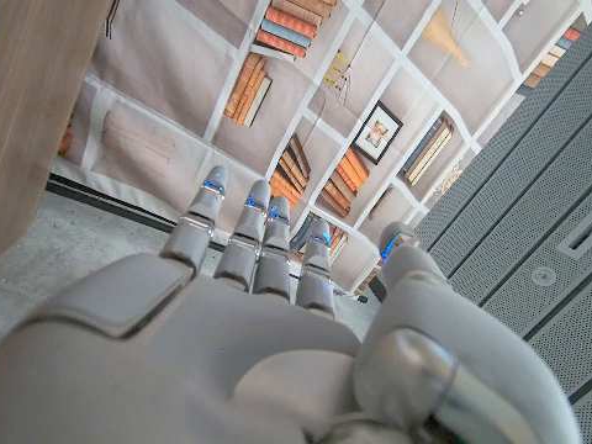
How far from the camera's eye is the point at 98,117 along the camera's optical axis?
1.751 ft

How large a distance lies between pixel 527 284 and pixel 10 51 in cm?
157.6

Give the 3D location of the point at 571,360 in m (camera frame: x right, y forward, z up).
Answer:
(0.946, 0.956, -0.443)

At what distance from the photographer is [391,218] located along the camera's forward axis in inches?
32.09

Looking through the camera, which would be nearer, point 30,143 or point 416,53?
point 30,143

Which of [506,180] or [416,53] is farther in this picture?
[506,180]

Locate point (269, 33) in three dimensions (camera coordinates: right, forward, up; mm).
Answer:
(-53, 543, 336)

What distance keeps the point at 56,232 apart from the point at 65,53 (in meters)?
0.377

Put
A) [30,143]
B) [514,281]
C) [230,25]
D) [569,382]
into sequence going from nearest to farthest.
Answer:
[30,143]
[230,25]
[569,382]
[514,281]

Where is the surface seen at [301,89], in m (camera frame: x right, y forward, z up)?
(0.011, 0.601, 0.263)

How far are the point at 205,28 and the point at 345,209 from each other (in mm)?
494

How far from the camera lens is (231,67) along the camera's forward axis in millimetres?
552

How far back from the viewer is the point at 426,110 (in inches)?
26.97

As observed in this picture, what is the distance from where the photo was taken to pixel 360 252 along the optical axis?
0.849 metres

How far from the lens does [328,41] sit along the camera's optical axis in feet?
1.876

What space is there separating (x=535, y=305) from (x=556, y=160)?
0.619 m

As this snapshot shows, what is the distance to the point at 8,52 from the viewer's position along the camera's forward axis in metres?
0.293

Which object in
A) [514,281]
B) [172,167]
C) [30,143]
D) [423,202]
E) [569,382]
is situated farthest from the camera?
[514,281]

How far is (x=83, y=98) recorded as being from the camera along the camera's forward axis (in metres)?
0.515

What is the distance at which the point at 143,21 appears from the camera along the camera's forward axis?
489mm

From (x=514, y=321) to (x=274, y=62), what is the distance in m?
1.279

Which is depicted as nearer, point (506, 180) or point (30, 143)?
point (30, 143)

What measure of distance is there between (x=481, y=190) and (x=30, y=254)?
1.805 m
